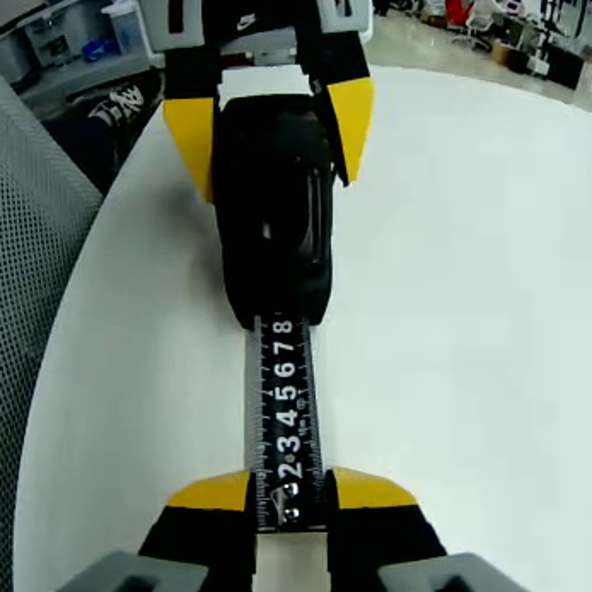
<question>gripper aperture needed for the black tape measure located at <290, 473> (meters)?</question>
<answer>0.022 meters</answer>
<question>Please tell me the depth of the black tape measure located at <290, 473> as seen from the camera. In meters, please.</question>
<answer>0.110 meters</answer>
